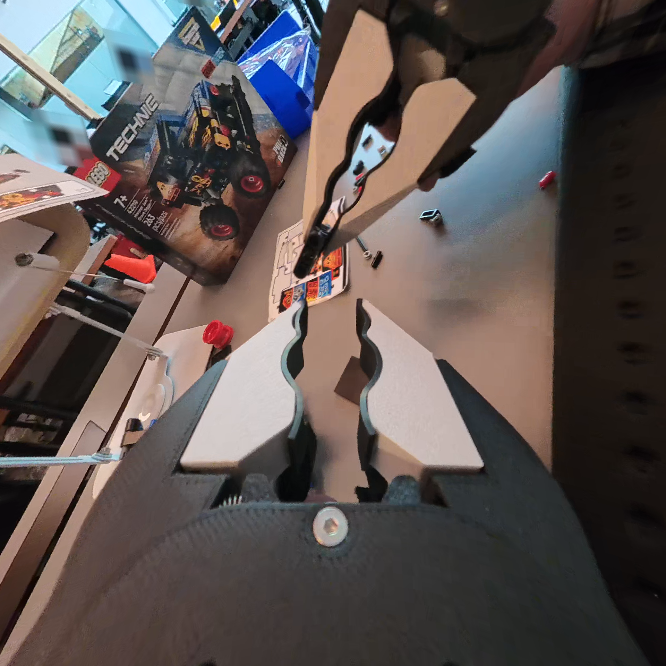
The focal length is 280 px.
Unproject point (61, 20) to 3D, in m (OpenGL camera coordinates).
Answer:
(-4.215, 4.863, -4.345)

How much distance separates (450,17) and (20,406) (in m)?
1.54

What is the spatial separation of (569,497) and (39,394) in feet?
5.09

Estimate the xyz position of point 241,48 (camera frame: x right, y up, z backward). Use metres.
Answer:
(-0.652, 2.026, -1.987)

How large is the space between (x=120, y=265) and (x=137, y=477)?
11.276 feet

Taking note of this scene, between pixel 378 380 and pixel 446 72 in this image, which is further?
pixel 446 72

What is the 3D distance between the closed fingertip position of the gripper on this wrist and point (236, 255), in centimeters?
31.0

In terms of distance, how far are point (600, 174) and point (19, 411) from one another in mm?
1654

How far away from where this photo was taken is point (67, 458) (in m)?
0.31

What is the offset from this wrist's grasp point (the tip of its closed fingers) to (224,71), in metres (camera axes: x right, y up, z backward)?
(-0.140, 0.321, -0.208)

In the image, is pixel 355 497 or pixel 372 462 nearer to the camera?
pixel 372 462

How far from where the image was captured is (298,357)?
0.11m

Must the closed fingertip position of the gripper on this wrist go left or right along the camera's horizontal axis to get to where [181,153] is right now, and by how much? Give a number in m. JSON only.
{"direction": "left", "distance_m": 0.182}

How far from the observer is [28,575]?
366 mm

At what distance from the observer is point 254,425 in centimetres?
7.2

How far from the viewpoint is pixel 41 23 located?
4.27 meters

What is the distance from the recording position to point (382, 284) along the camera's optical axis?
24.2 cm

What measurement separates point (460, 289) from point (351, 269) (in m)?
0.11

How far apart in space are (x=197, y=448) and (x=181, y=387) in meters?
0.32

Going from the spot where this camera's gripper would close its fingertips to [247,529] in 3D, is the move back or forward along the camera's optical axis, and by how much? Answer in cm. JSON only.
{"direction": "back", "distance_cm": 10.3}

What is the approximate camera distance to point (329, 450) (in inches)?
8.02

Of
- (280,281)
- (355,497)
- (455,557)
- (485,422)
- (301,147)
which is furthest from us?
(301,147)

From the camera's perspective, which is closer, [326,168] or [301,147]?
[326,168]

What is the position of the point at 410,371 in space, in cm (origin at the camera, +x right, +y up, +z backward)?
(2.5, -1.2, -8.9)

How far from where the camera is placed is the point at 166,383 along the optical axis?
36.0cm

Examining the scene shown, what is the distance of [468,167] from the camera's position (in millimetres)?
243

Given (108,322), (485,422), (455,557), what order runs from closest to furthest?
(455,557), (485,422), (108,322)
